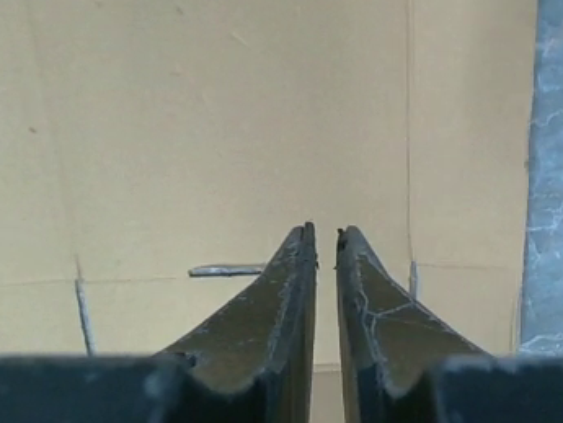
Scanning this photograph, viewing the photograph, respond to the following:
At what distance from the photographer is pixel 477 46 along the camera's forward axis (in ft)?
0.98

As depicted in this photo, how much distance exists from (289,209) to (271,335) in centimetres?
25.0

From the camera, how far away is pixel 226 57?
30.9 centimetres

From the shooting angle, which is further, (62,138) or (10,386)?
(62,138)

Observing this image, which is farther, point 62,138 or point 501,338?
point 501,338

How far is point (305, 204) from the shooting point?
13.17 inches

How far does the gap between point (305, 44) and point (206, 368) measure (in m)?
0.25

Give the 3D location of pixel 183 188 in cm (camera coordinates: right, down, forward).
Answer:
(-5.0, -1.2, 33.5)

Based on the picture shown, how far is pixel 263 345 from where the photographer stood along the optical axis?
0.274 ft

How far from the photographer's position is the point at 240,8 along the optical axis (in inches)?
11.79

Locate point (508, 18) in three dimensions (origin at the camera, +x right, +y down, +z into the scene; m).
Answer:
(0.109, -0.092, 0.293)

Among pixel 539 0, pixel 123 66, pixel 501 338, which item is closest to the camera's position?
pixel 539 0

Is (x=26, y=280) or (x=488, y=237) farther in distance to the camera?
(x=26, y=280)

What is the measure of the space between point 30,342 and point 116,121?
0.463 ft

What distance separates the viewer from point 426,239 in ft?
1.11

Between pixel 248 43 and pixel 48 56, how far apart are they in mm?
98

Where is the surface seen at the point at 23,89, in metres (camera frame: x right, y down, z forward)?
(-0.126, -0.061, 0.320)

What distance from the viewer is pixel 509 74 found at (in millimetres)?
303

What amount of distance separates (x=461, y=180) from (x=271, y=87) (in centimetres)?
10.9

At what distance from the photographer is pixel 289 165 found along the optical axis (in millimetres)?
327

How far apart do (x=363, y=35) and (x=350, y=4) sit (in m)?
0.02

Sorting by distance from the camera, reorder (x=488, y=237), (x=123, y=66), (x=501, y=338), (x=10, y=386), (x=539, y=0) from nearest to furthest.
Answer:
1. (x=10, y=386)
2. (x=539, y=0)
3. (x=123, y=66)
4. (x=488, y=237)
5. (x=501, y=338)

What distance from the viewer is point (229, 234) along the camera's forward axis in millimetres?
343
